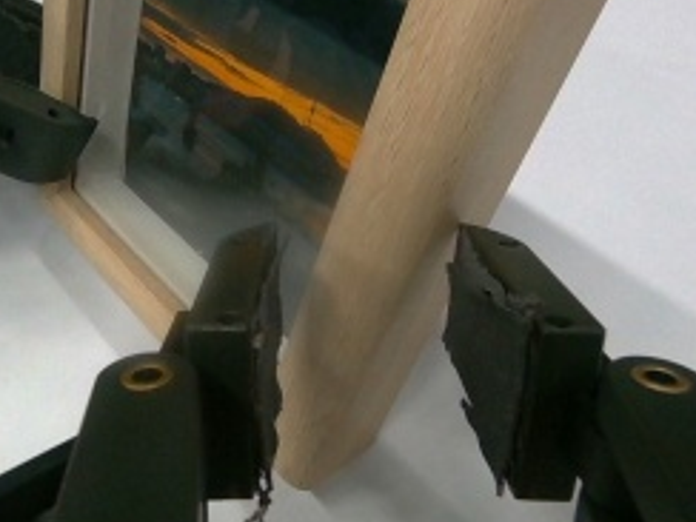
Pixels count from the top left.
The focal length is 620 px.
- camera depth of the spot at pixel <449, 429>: 6.3in
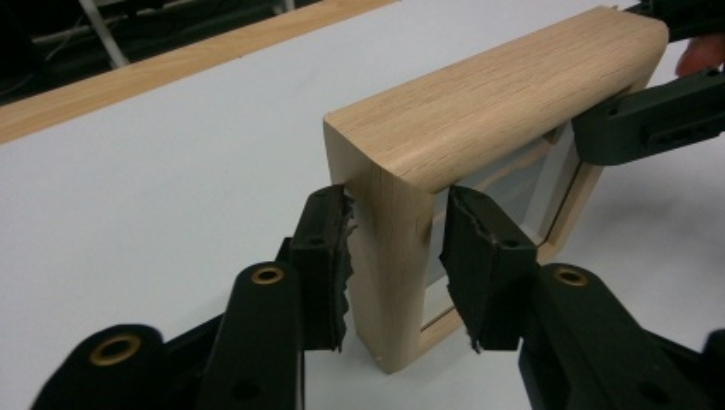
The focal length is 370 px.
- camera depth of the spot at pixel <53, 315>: 7.4in
